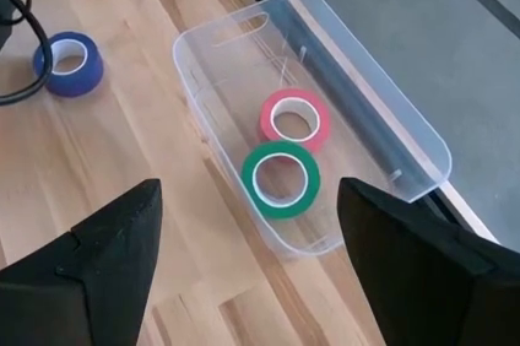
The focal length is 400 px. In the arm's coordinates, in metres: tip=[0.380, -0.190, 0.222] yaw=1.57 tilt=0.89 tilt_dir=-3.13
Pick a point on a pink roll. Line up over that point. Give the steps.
Pink roll: pixel (296, 122)
Going straight down, the gripper lands at: (237, 299)
Error right in the picture: about 0.056 m
Error up in the picture: about 0.146 m
Picture right, in the arm's axes = (cos(yaw), sin(yaw)) = (cos(1.57), sin(1.57)) = (0.001, 1.000)
Picture up, in the arm's axes = (-sin(yaw), cos(yaw)) = (-1.000, 0.001)
Move = error right * picture right + error up * picture up = 0.056 * (0.001, 1.000) + 0.146 * (-1.000, 0.001) = (-0.146, 0.056) m
Goal = tip + move = (0.380, -0.190) + (-0.146, 0.056) = (0.234, -0.134) m
Distance to move = sqrt((-0.146)^2 + 0.056^2) = 0.156 m
Lined up before the move (within 0.02 m)? 0.156 >= 0.02, so no
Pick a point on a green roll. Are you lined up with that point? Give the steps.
Green roll: pixel (281, 180)
Going straight down, the gripper lands at: (237, 299)
Error right in the picture: about 0.040 m
Error up in the picture: about 0.092 m
Picture right, in the arm's axes = (cos(yaw), sin(yaw)) = (cos(1.57), sin(1.57)) = (0.001, 1.000)
Picture up, in the arm's axes = (-sin(yaw), cos(yaw)) = (-1.000, 0.001)
Move = error right * picture right + error up * picture up = 0.040 * (0.001, 1.000) + 0.092 * (-1.000, 0.001) = (-0.092, 0.040) m
Goal = tip + move = (0.380, -0.190) + (-0.092, 0.040) = (0.288, -0.150) m
Distance to move = sqrt((-0.092)^2 + 0.040^2) = 0.100 m
Lined up (within 0.02 m)? 0.100 >= 0.02, so no
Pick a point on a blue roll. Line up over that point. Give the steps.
Blue roll: pixel (70, 66)
Going straight down, the gripper lands at: (237, 299)
Error right in the picture: about -0.161 m
Error up in the picture: about 0.211 m
Picture right, in the arm's axes = (cos(yaw), sin(yaw)) = (cos(1.57), sin(1.57)) = (0.001, 1.000)
Picture up, in the arm's axes = (-sin(yaw), cos(yaw)) = (-1.000, 0.001)
Move = error right * picture right + error up * picture up = -0.161 * (0.001, 1.000) + 0.211 * (-1.000, 0.001) = (-0.211, -0.161) m
Goal = tip + move = (0.380, -0.190) + (-0.211, -0.161) = (0.169, -0.351) m
Distance to move = sqrt((-0.211)^2 + (-0.161)^2) = 0.265 m
Lined up before the move (within 0.02 m)? 0.265 >= 0.02, so no
